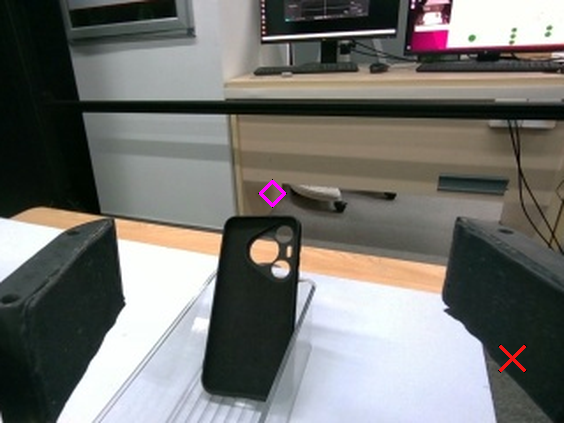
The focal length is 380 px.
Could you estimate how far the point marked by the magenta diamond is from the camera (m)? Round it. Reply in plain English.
Along the camera's viewing axis, the point marked by the magenta diamond is 2.1 metres out.

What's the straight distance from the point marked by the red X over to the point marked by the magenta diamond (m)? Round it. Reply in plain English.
In the real scene, the point marked by the red X and the point marked by the magenta diamond are separated by 2.0 metres, point to point.

